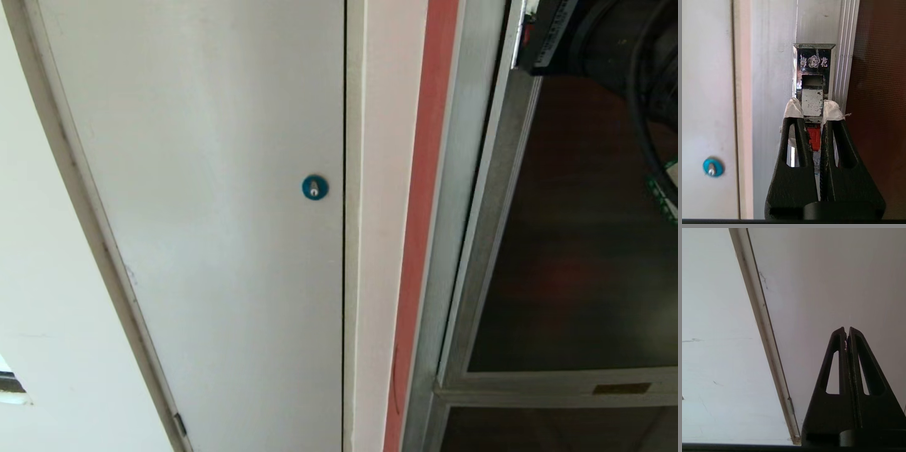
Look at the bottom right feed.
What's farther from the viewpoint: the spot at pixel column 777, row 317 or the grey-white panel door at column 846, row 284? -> the spot at pixel column 777, row 317
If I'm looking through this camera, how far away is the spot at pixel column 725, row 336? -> 71.8 cm
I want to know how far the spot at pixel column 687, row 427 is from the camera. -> 107.3 cm
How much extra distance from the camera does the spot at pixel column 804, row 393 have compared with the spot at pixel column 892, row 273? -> 32.9 cm
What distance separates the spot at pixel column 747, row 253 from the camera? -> 58.6 cm
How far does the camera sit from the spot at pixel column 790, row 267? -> 58.5 cm
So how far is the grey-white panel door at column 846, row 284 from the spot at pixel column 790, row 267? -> 16.9 cm
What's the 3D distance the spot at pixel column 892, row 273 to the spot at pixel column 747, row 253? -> 40.7 cm
